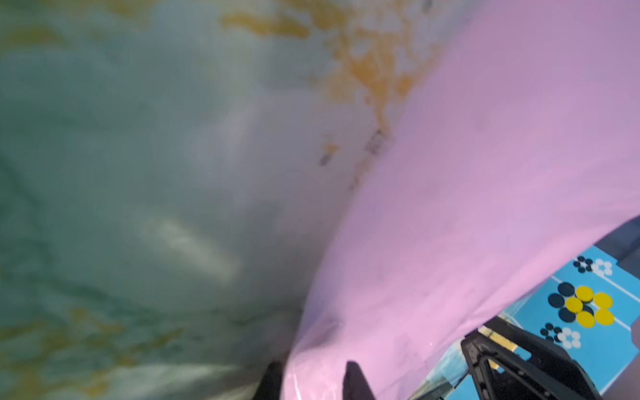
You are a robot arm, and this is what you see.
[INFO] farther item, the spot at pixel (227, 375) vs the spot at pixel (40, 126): the spot at pixel (227, 375)
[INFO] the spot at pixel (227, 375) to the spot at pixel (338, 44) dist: 7.9 centimeters
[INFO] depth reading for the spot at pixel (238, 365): 8.5 centimeters
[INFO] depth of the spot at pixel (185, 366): 7.1 centimeters
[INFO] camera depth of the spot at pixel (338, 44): 4.9 centimeters
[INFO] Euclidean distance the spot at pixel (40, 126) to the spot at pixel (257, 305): 5.4 centimeters
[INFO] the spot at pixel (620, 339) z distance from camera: 62.8 centimeters
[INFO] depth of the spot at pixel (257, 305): 7.5 centimeters
